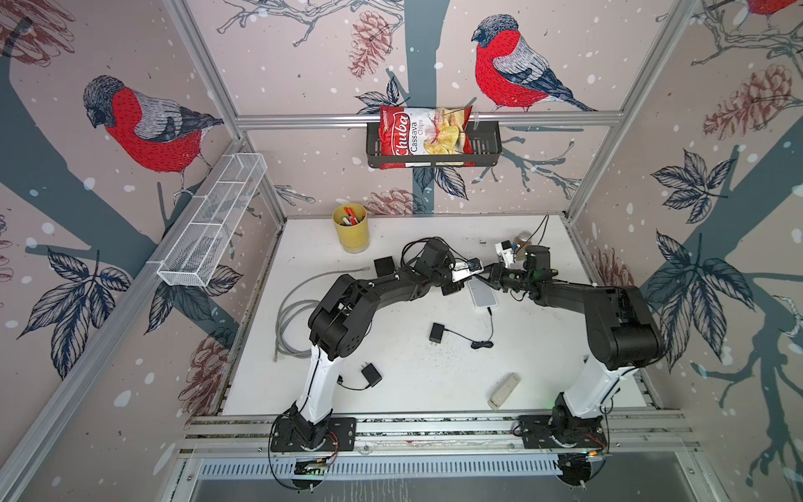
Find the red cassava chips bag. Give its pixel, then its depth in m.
(402, 130), 0.887 m
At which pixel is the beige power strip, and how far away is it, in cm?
(509, 384), 79.0 cm
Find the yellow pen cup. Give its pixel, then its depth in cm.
(352, 226), 100.4 cm
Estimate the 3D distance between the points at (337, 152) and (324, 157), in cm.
5.2
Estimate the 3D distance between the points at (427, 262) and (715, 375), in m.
0.699
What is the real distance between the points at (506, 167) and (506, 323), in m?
0.553
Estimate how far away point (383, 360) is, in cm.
86.8
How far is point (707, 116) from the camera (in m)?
0.682
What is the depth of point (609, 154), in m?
1.027
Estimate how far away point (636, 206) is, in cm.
92.3
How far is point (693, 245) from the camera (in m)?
0.717
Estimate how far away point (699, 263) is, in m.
0.710
